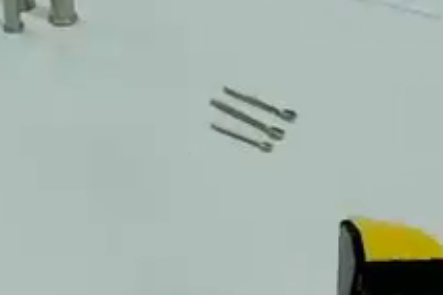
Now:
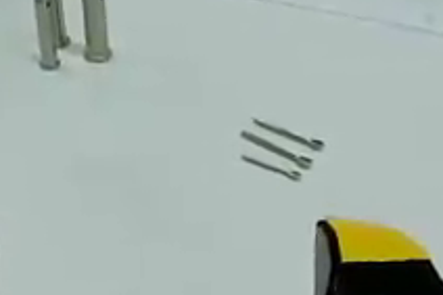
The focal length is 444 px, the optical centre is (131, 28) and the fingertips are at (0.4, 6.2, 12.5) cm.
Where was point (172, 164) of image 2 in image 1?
[138, 133]
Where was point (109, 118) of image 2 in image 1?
[73, 84]
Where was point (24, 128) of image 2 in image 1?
out of view
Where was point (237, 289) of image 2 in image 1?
[208, 268]
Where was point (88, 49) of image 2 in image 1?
[53, 12]
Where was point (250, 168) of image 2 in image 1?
[219, 138]
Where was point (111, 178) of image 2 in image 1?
[74, 148]
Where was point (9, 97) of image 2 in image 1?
out of view
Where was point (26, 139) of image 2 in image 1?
out of view
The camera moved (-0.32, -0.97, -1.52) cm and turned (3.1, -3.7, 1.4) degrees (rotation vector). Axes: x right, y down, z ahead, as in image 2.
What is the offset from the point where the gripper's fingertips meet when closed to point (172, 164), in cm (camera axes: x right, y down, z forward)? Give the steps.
Match in image 1: (138, 133)
Lens distortion: small
With the camera's turn undone = (138, 133) rotated by (-3.1, 3.7, -1.4) degrees = (170, 159)
Parallax in y = 159 − 164 = -5 px, too small to triangulate
Estimated depth ≈ 26.2 cm
Right of the camera ≈ 2.5 cm
Down from the camera ≈ 8.3 cm
Offset = (right, down, depth) − fingertips = (2.5, 8.3, 26.2) − (0.4, 6.2, 12.5) = (2.1, 2.1, 13.7) cm
Between the fingers? no
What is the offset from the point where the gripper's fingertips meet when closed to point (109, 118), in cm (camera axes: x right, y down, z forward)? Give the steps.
Match in image 1: (73, 84)
Lens distortion: small
With the camera's turn undone = (73, 84) rotated by (-3.1, 3.7, -1.4) degrees = (103, 109)
Parallax in y = 109 − 118 = -9 px, too small to triangulate
Estimated depth ≈ 30.8 cm
Right of the camera ≈ -1.5 cm
Down from the camera ≈ 6.4 cm
Offset = (right, down, depth) − fingertips = (-1.5, 6.4, 30.8) − (0.4, 6.2, 12.5) = (-1.9, 0.2, 18.3) cm
Between the fingers? no
